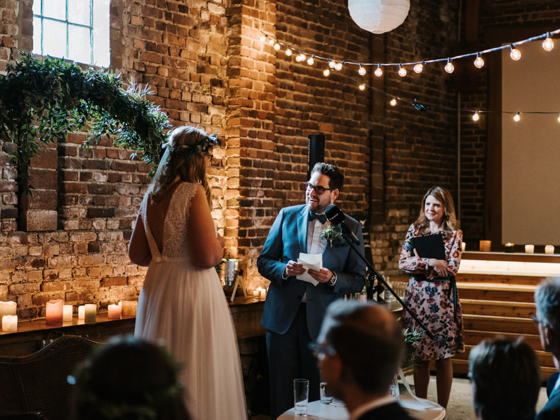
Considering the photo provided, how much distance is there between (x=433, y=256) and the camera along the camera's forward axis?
15.2 feet

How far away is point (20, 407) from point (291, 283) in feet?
5.09

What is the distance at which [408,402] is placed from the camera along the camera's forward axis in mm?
3263

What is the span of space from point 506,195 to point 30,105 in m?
6.03

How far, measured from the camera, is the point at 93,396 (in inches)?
44.5

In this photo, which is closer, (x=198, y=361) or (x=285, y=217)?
(x=198, y=361)

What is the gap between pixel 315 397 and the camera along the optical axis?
12.3ft

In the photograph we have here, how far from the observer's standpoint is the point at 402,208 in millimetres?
7287

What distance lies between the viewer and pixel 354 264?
3830 mm

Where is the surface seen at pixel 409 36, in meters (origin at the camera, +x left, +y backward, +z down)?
(-1.47, -7.30, -1.96)

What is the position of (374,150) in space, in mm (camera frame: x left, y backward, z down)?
(-1002, -6859, -635)

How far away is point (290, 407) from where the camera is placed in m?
3.75

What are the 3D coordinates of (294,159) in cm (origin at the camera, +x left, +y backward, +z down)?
(-13, -587, -46)

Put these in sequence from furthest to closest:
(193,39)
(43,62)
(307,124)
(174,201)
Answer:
(307,124) > (193,39) > (43,62) > (174,201)

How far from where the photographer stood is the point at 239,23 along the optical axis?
5208 millimetres

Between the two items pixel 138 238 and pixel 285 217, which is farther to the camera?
pixel 285 217

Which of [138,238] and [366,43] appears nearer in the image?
[138,238]

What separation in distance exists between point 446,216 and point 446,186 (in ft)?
11.3

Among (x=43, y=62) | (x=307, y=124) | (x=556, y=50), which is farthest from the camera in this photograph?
(x=556, y=50)

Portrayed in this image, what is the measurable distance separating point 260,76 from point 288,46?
432 millimetres

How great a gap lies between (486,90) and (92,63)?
5174mm

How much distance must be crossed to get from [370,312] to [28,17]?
328 cm

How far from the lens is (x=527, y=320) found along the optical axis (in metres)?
6.11
